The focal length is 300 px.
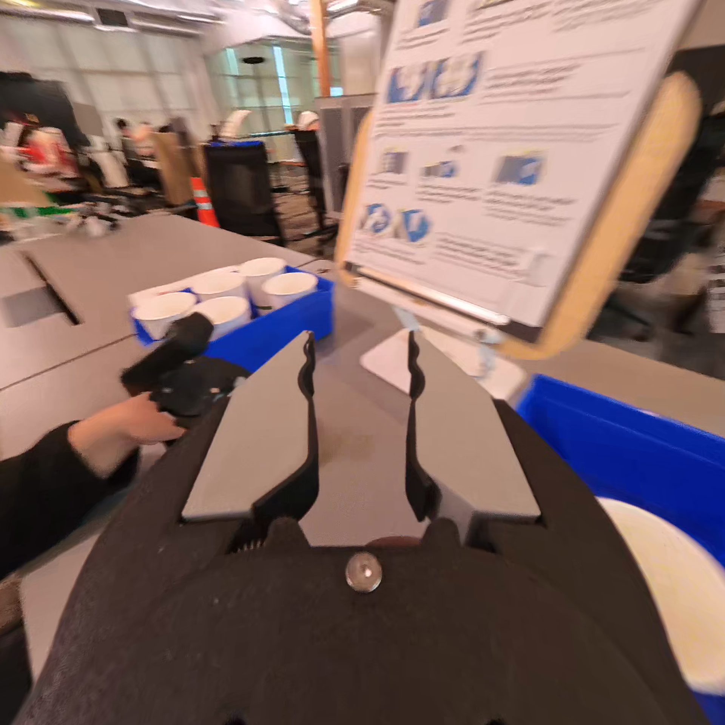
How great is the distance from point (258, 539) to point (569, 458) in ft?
1.285

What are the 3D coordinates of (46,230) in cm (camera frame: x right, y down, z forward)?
(-147.4, -61.7, 141.9)

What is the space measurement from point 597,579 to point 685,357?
2.318 meters

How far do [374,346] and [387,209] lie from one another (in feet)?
0.787

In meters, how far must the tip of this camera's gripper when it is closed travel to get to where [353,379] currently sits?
0.347

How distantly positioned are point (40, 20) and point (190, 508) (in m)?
8.680

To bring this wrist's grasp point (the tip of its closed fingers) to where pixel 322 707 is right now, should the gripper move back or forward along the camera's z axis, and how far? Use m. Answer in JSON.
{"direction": "back", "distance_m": 0.115}

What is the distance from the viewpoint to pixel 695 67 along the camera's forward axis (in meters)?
1.681

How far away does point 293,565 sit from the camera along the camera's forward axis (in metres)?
0.050

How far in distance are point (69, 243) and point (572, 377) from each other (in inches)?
69.06

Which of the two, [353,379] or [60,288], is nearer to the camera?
[353,379]

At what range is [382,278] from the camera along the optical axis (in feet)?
1.349

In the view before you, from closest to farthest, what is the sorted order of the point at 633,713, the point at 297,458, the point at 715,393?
the point at 633,713
the point at 297,458
the point at 715,393

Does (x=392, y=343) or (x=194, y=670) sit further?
(x=392, y=343)

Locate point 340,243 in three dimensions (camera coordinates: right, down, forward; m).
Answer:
(-0.034, -0.182, 0.464)

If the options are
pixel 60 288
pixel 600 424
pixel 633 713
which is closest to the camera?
pixel 633 713

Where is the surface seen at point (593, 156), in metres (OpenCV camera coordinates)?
(0.189, -0.168, 0.249)

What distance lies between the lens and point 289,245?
137.03 inches

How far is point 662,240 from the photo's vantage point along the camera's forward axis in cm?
138.4

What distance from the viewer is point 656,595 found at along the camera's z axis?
169mm

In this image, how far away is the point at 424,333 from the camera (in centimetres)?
57.9

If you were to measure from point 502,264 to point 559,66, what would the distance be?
0.162 meters

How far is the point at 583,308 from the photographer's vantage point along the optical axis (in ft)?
0.878

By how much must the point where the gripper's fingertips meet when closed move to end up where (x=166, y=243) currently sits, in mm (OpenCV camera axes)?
(-733, -429, 984)

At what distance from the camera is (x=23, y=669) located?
352 millimetres

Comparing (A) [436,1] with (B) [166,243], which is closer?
(A) [436,1]

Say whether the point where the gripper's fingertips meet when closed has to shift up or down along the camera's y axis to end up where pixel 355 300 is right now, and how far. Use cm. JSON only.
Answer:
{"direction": "up", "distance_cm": 12.9}
